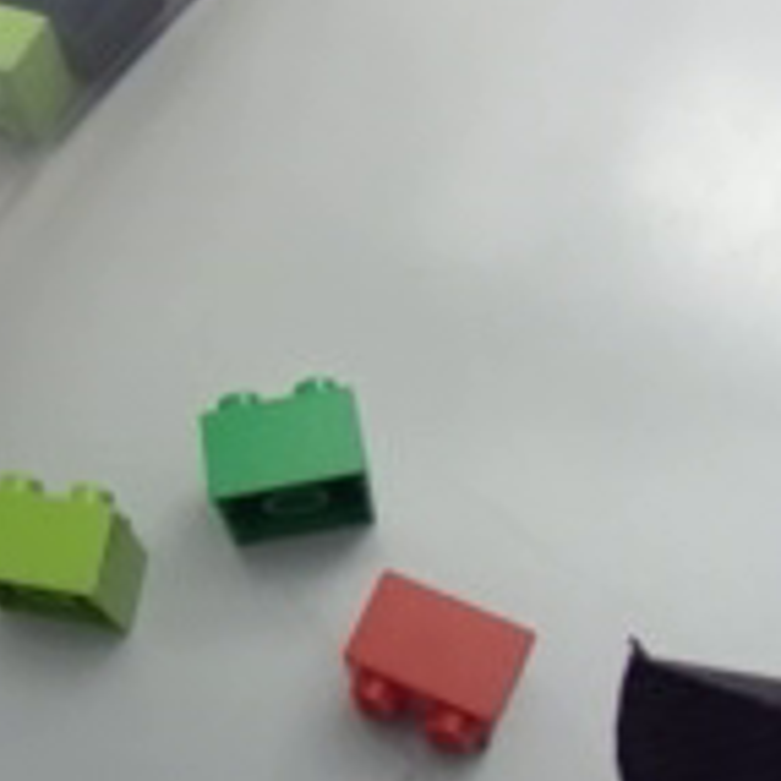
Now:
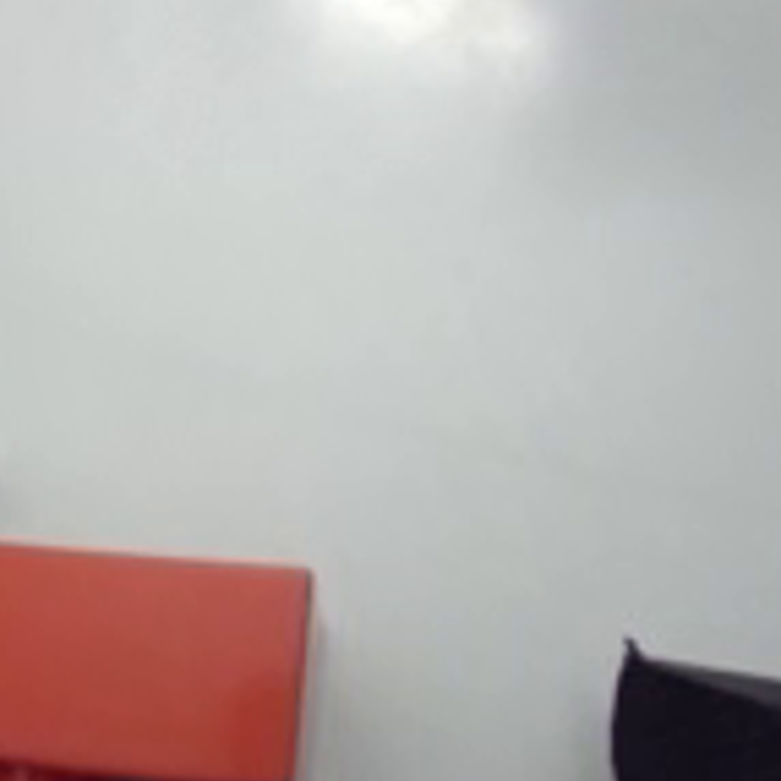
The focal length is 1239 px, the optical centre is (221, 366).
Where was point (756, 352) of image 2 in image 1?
out of view
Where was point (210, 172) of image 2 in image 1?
[544, 415]
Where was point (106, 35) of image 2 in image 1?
[512, 315]
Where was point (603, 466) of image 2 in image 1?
[689, 637]
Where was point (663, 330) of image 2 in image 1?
[747, 578]
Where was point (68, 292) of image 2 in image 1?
[451, 455]
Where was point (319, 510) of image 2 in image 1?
[542, 611]
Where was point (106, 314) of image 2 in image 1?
[468, 474]
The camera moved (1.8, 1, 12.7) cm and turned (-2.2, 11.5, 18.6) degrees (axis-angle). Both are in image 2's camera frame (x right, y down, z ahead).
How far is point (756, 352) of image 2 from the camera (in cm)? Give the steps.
Match in image 1: out of view, so can't triangulate
Estimated depth ≈ 13.6 cm
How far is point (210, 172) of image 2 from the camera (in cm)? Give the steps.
Match in image 1: (544, 415)
Lens distortion: too large to triangulate
Estimated depth ≈ 15.2 cm
